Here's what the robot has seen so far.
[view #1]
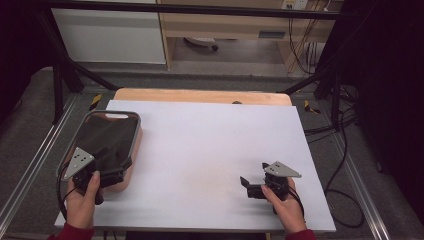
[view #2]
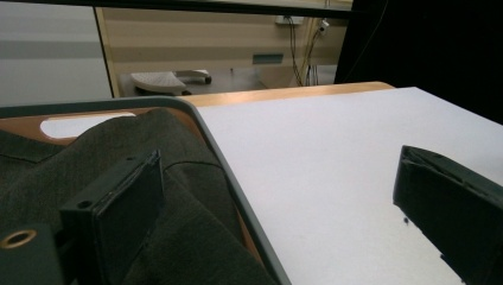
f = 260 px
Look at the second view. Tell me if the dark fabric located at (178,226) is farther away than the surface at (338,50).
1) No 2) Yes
1) No
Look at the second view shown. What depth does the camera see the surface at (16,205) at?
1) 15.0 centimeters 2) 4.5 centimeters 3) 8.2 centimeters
1) 15.0 centimeters
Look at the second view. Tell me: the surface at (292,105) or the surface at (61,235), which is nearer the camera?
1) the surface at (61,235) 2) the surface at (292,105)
1) the surface at (61,235)
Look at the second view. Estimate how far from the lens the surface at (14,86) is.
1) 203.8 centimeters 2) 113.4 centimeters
2) 113.4 centimeters
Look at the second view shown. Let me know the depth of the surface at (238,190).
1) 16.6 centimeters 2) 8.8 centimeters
1) 16.6 centimeters
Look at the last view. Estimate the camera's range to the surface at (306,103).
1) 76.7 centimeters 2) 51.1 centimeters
2) 51.1 centimeters
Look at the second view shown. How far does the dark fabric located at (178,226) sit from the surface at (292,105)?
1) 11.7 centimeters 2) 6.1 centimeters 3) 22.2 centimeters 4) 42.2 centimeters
4) 42.2 centimeters
